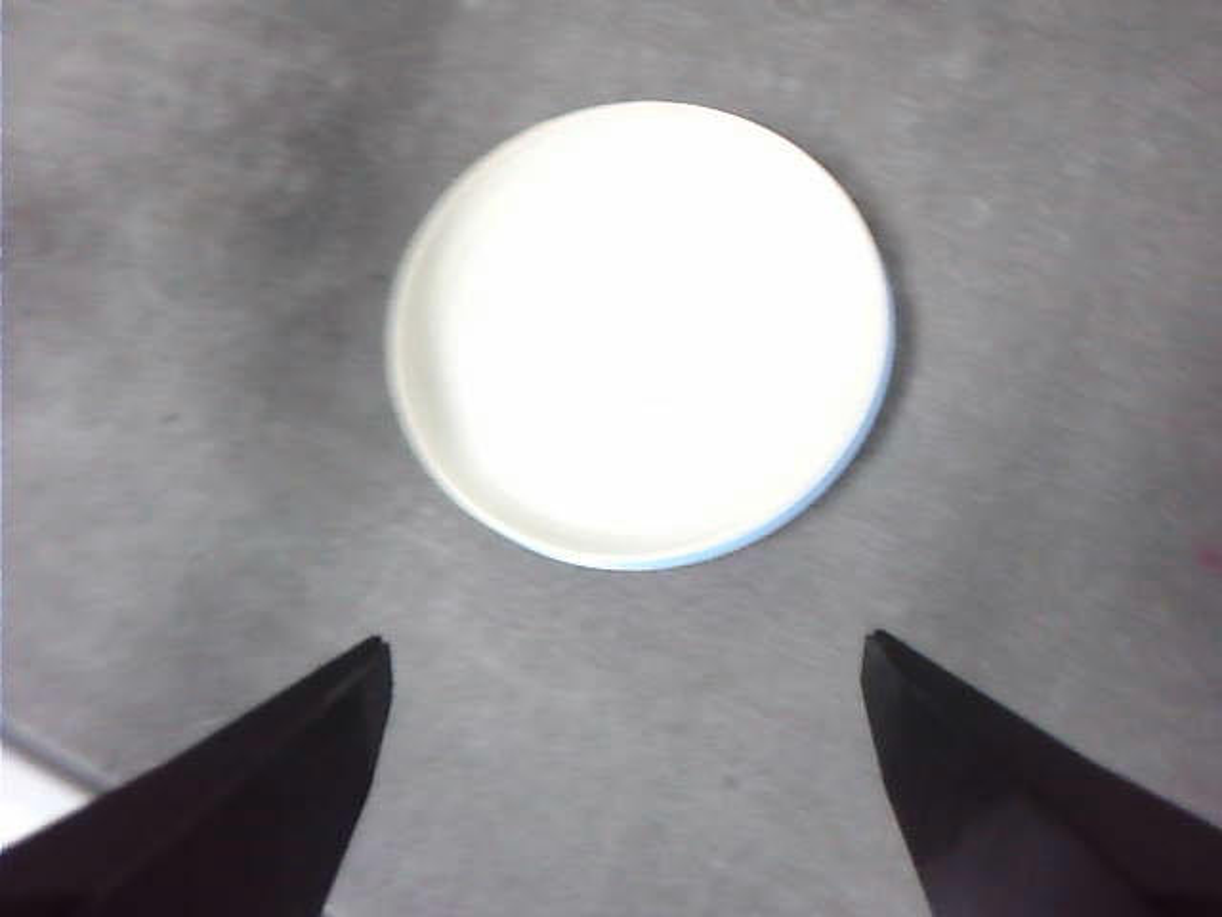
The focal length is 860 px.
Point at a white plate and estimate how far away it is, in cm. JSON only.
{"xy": [638, 335], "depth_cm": 38.5}
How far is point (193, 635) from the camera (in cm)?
38.5
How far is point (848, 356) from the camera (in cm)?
35.4
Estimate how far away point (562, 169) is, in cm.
40.4
